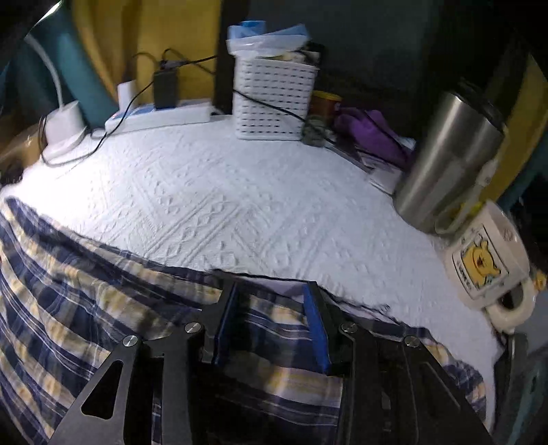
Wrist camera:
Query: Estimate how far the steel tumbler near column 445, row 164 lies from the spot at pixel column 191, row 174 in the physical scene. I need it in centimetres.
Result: Roughly 25.9 centimetres.
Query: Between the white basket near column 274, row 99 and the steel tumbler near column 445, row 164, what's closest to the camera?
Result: The steel tumbler.
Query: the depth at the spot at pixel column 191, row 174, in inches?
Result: Roughly 8.2 inches.
